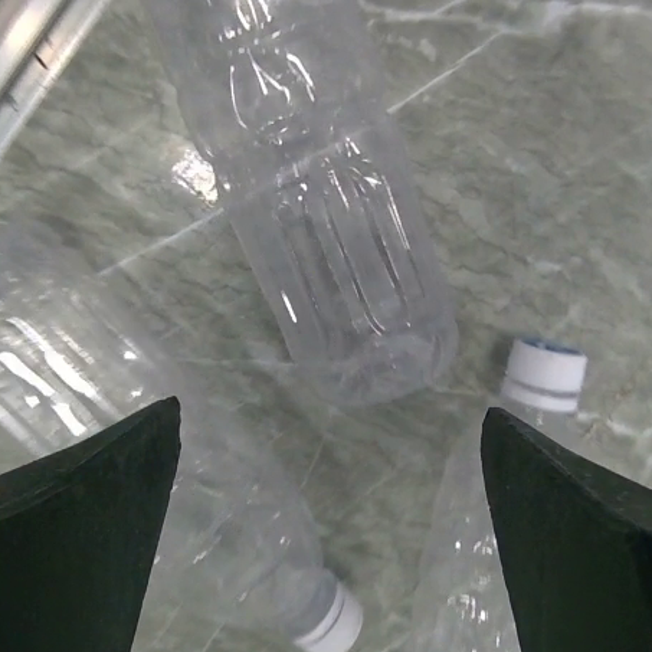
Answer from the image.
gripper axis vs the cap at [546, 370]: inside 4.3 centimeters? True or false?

false

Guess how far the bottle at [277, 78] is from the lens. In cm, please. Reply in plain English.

The bottle at [277, 78] sits 21.9 centimeters from the camera.

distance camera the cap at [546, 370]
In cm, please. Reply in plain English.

In this image, the depth of the cap at [546, 370] is roughly 22.0 centimeters.

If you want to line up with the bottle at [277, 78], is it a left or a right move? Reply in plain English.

With respect to the fingers, the bottle at [277, 78] is located on the left.

